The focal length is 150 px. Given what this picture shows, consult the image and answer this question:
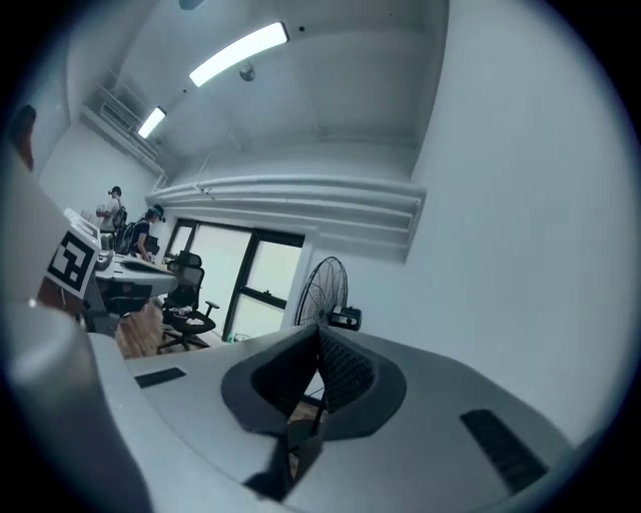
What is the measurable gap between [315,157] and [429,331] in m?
2.067

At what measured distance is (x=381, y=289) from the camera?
51.79 inches

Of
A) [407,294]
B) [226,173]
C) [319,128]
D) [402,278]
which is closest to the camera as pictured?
[407,294]

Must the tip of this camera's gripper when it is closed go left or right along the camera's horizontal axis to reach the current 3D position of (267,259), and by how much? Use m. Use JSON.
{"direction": "left", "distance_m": 0.684}

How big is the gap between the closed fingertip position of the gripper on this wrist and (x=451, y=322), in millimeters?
664

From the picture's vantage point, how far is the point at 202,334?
1733 mm

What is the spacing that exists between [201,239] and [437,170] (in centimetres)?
344.2

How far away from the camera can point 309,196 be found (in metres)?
1.394

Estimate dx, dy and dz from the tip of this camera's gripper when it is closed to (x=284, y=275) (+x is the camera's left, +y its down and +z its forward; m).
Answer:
(0.422, 0.205, 1.752)

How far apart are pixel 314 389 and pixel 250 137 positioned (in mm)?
3581

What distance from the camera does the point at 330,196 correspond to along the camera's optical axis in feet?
4.335

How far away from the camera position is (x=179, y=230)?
2.774m

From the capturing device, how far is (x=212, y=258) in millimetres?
2249

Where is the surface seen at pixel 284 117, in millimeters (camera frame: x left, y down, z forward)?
(483, -1928, 1684)

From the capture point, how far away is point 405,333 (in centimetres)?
89.9

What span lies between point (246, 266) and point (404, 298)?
6.319 feet

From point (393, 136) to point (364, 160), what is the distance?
0.643m

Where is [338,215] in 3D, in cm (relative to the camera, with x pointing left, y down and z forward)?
(-20.0, -41.2, 158.5)

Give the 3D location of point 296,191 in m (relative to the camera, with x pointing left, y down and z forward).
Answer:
(0.211, -0.592, 1.367)

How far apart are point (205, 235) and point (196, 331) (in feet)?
6.101

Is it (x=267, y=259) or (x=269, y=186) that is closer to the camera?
(x=269, y=186)

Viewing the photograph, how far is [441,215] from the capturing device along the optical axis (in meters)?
0.707

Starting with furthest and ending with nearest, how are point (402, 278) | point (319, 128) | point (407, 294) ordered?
point (319, 128), point (402, 278), point (407, 294)

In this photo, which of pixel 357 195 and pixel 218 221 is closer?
pixel 357 195

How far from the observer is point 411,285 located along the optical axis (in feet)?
3.435

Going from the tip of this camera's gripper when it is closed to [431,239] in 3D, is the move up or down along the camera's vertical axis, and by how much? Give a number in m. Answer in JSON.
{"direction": "up", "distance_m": 0.143}
